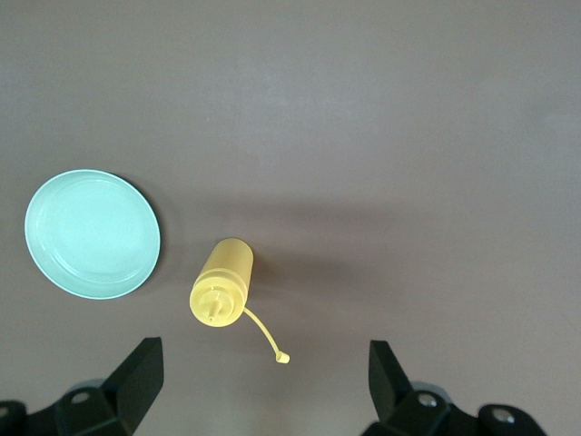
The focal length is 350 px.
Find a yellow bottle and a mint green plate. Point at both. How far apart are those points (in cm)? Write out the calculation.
Yellow bottle: pixel (219, 295), depth ≈ 38.1 cm
Mint green plate: pixel (92, 229), depth ≈ 53.7 cm
Gap across the image ≈ 23.9 cm
Depth gap = 53.7 − 38.1 = 15.6 cm
Total distance = √(gap across the image² + depth gap²) = √(23.9² + 15.6²) = 28.5 cm
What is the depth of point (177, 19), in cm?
48.3
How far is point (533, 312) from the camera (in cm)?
57.9
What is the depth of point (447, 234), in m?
0.549
